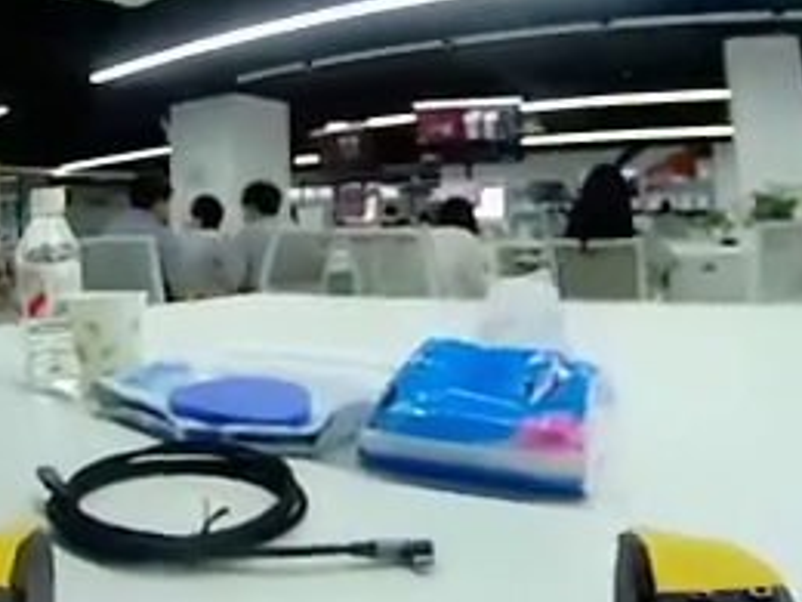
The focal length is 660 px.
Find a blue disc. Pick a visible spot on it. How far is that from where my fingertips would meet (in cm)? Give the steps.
Where the fingertips would meet: at (367, 516), depth ≈ 12.8 cm
Blue disc: at (223, 399), depth ≈ 47.2 cm
Ahead = object depth - fingertip depth = 47.2 - 12.8 = 34.4 cm
Right of the fingertips ≈ -7.7 cm
Down from the fingertips ≈ 5.6 cm
Total distance = √(ahead² + right² + down²) = √(34.4² + (-7.7)² + 5.6²) = 35.7 cm
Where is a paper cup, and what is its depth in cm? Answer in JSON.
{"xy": [109, 322], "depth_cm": 55.7}
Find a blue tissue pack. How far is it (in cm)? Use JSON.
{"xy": [470, 415], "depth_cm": 35.0}
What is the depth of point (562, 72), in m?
4.817
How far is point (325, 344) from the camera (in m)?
0.833
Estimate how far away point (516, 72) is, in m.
4.893
